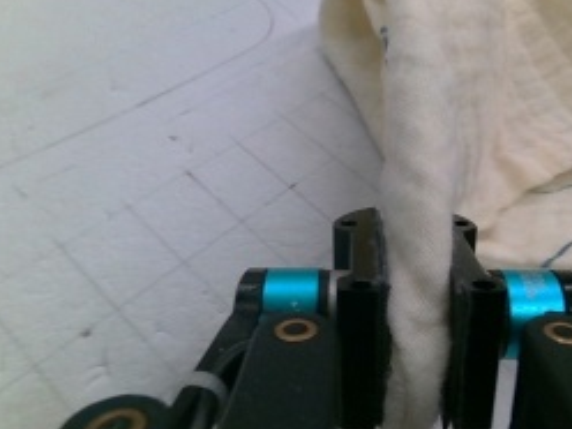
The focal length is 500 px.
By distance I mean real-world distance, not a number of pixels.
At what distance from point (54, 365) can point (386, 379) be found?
0.08 m

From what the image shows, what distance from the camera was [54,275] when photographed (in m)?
0.13

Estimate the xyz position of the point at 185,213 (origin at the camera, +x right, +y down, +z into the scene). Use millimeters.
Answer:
(-27, 0, 145)

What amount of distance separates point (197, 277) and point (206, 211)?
22 mm

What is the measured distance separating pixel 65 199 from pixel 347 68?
0.339ft

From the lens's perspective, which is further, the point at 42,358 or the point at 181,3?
the point at 181,3

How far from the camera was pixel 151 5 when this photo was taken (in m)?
0.20

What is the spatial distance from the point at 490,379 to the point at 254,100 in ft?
0.43

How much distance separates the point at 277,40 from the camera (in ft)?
0.66

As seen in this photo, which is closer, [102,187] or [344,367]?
[344,367]

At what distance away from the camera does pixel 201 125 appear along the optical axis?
167mm

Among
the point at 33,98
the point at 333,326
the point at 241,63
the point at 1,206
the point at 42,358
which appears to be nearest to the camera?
the point at 333,326

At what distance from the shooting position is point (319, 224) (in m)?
0.15

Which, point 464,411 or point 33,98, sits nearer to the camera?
point 464,411

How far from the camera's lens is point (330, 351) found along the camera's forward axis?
0.211 ft

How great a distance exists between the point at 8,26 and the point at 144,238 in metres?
0.10

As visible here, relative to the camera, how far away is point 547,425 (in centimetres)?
5.7

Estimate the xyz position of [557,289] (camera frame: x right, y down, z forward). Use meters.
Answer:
(0.043, 0.012, 0.074)

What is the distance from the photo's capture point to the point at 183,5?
207 millimetres

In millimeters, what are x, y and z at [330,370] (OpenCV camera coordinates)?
(6, 19, 61)

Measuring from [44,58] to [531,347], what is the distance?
6.93 inches

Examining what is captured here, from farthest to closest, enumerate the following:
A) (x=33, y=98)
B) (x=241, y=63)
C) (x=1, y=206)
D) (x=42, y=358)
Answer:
(x=241, y=63), (x=33, y=98), (x=1, y=206), (x=42, y=358)

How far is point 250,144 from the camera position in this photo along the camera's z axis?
16.4 cm
